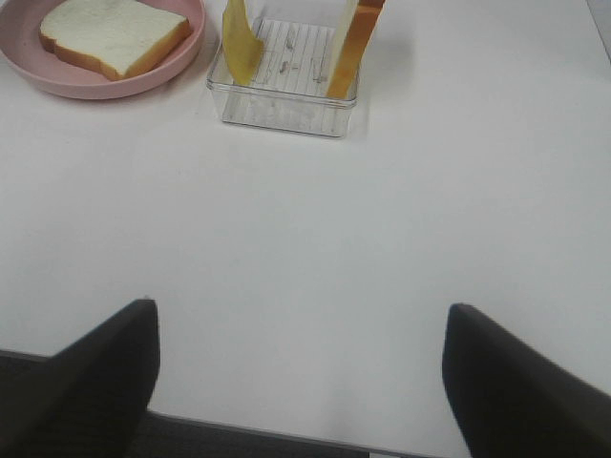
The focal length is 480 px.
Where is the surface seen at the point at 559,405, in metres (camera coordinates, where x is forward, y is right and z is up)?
(0.076, 0.040, -0.031)

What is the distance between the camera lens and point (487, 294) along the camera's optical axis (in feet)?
1.184

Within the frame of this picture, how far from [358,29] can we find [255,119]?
0.395 feet

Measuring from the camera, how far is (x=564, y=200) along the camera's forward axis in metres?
0.414

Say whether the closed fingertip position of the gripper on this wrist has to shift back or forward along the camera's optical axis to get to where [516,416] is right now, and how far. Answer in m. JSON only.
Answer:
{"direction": "back", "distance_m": 0.032}

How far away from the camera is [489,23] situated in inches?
21.79

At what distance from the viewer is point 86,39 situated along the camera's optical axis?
46.5 cm

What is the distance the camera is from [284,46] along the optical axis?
51.9 cm

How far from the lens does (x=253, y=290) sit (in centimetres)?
35.4

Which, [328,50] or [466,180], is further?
[328,50]

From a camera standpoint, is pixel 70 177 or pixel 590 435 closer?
pixel 590 435

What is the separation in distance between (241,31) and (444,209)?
25.9 centimetres

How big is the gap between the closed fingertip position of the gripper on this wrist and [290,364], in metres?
0.217

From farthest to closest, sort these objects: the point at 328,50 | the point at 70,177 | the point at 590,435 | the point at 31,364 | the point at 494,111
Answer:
1. the point at 328,50
2. the point at 494,111
3. the point at 70,177
4. the point at 31,364
5. the point at 590,435

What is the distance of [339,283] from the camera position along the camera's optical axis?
1.181ft

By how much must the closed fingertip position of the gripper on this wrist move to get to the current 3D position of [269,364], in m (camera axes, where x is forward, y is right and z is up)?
(0.204, -0.025, -0.071)

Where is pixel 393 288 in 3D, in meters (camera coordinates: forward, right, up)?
(0.360, 0.066, -0.057)

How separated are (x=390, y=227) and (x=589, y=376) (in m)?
0.171

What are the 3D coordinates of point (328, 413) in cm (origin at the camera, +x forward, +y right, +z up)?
(30.9, 1.5, -12.9)

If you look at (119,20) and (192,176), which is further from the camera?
(119,20)

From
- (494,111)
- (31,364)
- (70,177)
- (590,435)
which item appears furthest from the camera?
(494,111)

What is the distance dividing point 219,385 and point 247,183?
16.7 cm

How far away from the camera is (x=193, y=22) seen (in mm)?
515

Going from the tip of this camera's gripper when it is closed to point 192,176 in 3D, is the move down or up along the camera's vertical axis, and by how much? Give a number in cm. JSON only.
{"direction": "up", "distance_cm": 6.3}

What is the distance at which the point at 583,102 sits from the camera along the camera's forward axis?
1.593ft

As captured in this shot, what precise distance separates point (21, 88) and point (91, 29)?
0.287 feet

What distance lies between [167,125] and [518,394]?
16.14 inches
